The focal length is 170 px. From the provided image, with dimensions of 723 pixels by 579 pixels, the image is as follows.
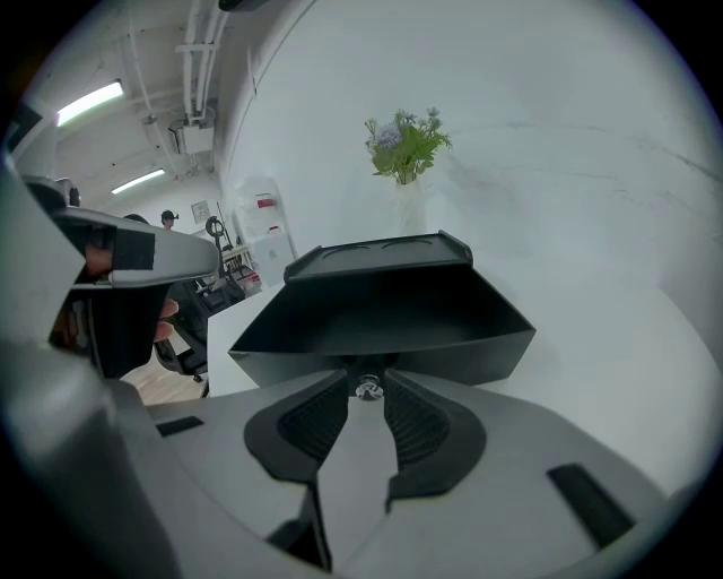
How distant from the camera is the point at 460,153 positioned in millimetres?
328

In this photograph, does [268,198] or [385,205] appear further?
[268,198]

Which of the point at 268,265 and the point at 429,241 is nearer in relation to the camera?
the point at 429,241

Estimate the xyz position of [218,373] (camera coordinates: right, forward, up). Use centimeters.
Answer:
(-19.6, 17.2, -11.5)

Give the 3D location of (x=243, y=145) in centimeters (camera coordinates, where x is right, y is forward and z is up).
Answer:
(-135.2, 132.5, 157.3)

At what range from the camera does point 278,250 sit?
1.216 meters

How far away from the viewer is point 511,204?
30.3cm

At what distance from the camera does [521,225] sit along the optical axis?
305 mm

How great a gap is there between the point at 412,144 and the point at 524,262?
0.355 metres

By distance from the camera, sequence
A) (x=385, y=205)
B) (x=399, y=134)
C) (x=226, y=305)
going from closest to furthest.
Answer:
(x=399, y=134) < (x=385, y=205) < (x=226, y=305)

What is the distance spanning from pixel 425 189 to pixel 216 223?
5.581 feet

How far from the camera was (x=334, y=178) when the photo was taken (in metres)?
0.665

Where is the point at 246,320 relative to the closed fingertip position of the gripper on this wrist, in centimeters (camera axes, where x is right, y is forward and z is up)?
(-21.4, 17.2, -0.9)

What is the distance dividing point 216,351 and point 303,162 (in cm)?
94.9

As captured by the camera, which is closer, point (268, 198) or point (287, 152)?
point (287, 152)

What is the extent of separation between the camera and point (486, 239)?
0.380 metres

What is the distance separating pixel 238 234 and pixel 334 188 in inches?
156.44

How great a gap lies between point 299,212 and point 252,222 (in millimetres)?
430

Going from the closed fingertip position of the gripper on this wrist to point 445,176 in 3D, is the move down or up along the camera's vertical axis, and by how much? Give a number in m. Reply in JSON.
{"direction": "up", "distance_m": 0.345}

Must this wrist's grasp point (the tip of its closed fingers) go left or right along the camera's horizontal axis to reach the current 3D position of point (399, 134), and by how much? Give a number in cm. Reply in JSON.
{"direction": "right", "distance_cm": 6.6}

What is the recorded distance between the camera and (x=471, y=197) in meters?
0.362

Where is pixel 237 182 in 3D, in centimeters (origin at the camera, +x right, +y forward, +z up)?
(-92.2, 95.3, 75.6)

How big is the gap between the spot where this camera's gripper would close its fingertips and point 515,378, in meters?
0.150

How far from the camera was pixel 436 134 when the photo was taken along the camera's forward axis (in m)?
0.233

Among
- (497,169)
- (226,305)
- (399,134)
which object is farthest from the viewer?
(226,305)

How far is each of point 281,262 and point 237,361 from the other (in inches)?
50.73

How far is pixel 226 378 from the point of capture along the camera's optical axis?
0.166 m
